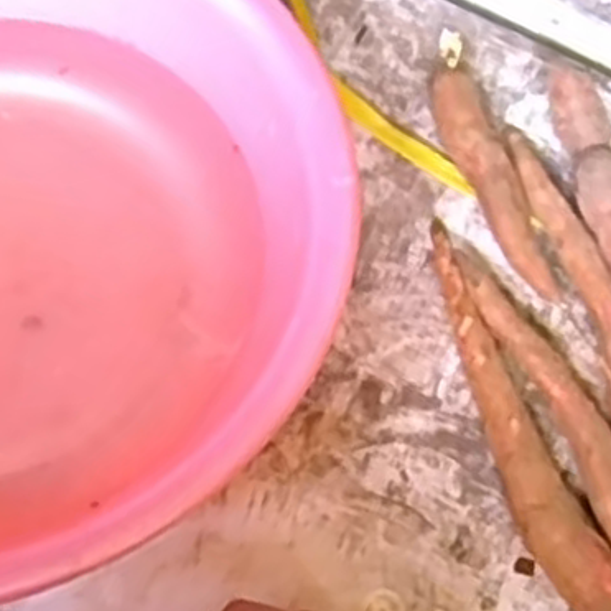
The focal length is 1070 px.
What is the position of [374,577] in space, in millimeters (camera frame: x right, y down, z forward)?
(38, 148, 573)

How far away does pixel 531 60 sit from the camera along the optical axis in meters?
0.730

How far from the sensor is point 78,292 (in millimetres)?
640

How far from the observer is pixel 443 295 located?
648 millimetres

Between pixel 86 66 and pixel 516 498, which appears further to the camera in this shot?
pixel 86 66

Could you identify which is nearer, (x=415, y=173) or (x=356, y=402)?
(x=356, y=402)

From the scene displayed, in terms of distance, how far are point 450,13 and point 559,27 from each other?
7.9 centimetres

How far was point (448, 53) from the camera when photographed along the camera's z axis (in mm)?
699

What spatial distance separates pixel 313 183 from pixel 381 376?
0.424ft

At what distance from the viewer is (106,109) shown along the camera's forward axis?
0.673 meters

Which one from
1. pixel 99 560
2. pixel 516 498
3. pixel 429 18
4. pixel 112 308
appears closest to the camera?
pixel 99 560

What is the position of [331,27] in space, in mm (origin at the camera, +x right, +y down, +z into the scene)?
(19, -188, 745)

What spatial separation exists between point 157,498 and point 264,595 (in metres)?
0.119

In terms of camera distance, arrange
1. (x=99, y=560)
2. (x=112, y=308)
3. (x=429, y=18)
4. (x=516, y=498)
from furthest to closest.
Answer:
1. (x=429, y=18)
2. (x=112, y=308)
3. (x=516, y=498)
4. (x=99, y=560)

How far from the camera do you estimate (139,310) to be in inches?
25.05

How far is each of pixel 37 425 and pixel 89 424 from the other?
2.9 centimetres

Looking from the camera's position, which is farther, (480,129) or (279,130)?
(480,129)

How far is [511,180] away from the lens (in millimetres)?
665

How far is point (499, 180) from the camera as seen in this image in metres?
0.662

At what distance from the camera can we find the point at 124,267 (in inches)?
25.45

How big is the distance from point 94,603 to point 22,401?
12.4 centimetres

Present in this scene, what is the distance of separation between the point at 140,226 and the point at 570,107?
0.277 meters

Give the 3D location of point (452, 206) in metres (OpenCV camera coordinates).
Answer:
(0.093, -0.062, 0.683)
